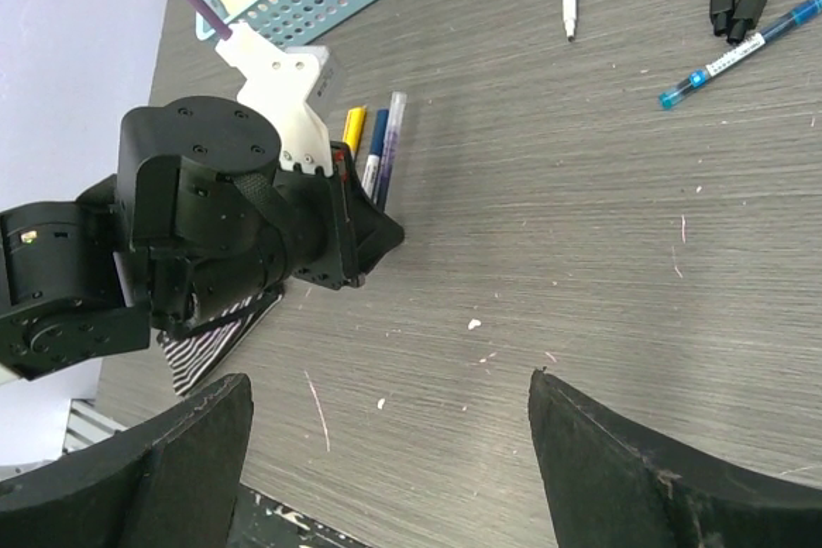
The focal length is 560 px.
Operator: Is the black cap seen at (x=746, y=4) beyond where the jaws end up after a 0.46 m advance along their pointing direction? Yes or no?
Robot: no
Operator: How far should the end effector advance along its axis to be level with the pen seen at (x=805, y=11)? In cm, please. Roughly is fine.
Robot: 24 cm
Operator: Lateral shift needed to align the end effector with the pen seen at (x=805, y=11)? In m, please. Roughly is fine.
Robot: right: 0.23 m
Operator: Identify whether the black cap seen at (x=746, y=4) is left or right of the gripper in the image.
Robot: right
